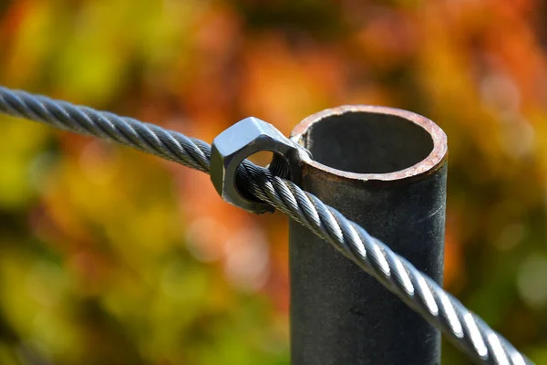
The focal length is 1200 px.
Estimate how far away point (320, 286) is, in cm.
34.4
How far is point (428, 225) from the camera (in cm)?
33.7
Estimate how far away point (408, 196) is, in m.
0.329
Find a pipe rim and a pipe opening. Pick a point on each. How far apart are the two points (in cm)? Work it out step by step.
Pipe rim: at (402, 114), depth ≈ 35.9 cm
Pipe opening: at (367, 141), depth ≈ 36.7 cm
Offset across the image ≈ 1.3 cm
Depth offset = 36.7 - 35.9 = 0.8 cm
Straight-line distance = √(offset across the image² + depth offset²) = √(1.3² + 0.8²) = 1.5 cm
